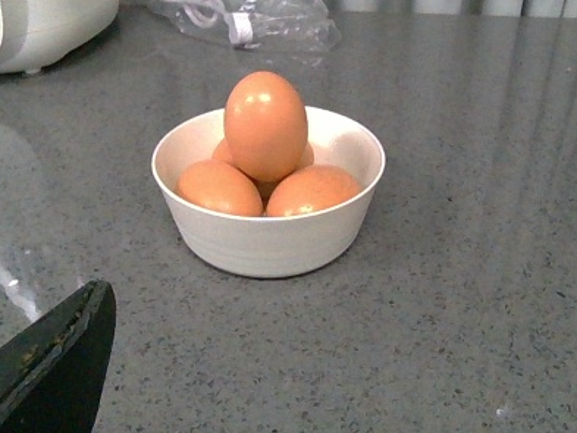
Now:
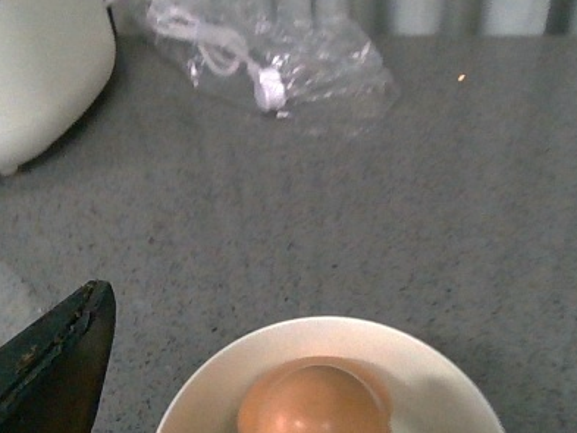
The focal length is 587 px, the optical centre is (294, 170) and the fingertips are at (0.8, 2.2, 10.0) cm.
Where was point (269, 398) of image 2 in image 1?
[232, 95]
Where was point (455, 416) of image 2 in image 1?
[353, 148]
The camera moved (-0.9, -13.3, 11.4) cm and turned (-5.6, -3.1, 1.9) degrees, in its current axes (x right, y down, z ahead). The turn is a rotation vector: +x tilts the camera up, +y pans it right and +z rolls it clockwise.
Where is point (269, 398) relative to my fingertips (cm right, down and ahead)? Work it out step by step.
In image 1: (232, 95)
Lens distortion: small
Without the rotation = (232, 95) rotated by (5.6, 3.1, -1.9) degrees = (260, 38)
Parallax in y = 38 − 398 = -360 px
Pixels from centre = 38 − 170 = -132 px
Depth = (focal length × move down − pixels from centre × move ahead) ÷ parallax = (587 × (-13.3) − (-132) × 11.4) ÷ (-360) = (-7807.1 − (-1504.8)) ÷ (-360) = -6302.3 ÷ (-360) = 17.5 cm
Right of the camera = (x − centre x) × depth ÷ focal length = (269 − 294) × 17.5 ÷ 587 = -0.7 cm
Down from the camera = (y − centre y) × depth ÷ focal length = (398 − 170) × 17.5 ÷ 587 = 6.8 cm
From the fingertips = (right, down, depth) − fingertips = (-0.7, 6.8, 17.5) − (0.8, 2.2, 10.0) = (-1.5, 4.6, 7.5) cm
If I closed now, would that point be between the fingertips? no
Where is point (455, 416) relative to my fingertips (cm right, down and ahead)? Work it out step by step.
In image 1: (353, 148)
Lens distortion: small
Without the rotation = (353, 148) rotated by (5.6, 3.1, -1.9) degrees = (384, 87)
Parallax in y = 87 − 416 = -329 px
Pixels from centre = 87 − 170 = -83 px
Depth = (focal length × move down − pixels from centre × move ahead) ÷ parallax = (587 × (-13.3) − (-83) × 11.4) ÷ (-329) = (-7807.1 − (-946.2)) ÷ (-329) = -6860.9 ÷ (-329) = 20.9 cm
Right of the camera = (x − centre x) × depth ÷ focal length = (455 − 294) × 20.9 ÷ 587 = 5.7 cm
Down from the camera = (y − centre y) × depth ÷ focal length = (416 − 170) × 20.9 ÷ 587 = 8.8 cm
From the fingertips = (right, down, depth) − fingertips = (5.7, 8.8, 20.9) − (0.8, 2.2, 10.0) = (4.9, 6.6, 10.9) cm
If I closed now, would that point be between the fingertips? no
